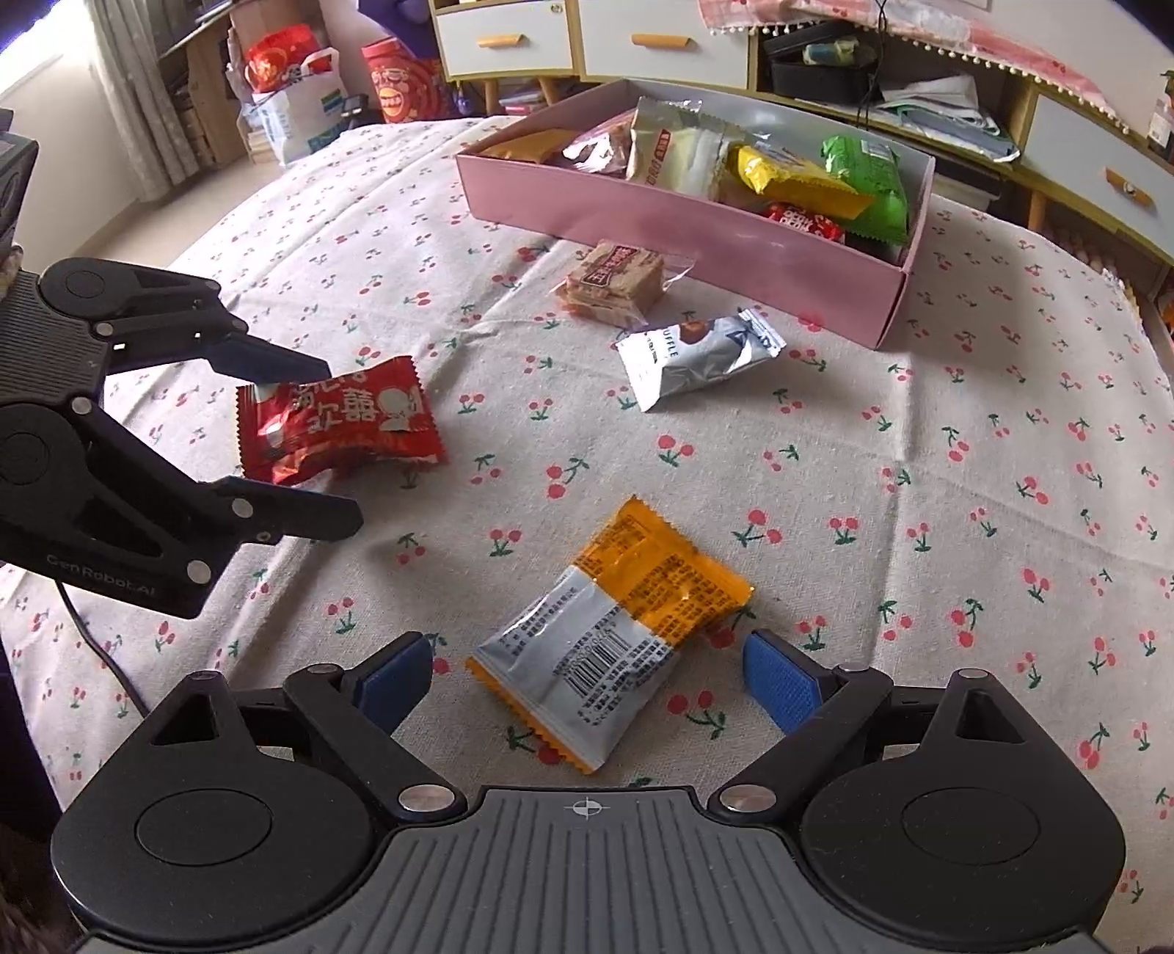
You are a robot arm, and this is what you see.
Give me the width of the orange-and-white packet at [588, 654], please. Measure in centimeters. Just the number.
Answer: 4.2
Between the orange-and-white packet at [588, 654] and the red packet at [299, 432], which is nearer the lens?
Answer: orange-and-white packet
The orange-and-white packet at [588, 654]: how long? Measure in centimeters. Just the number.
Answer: 7.2
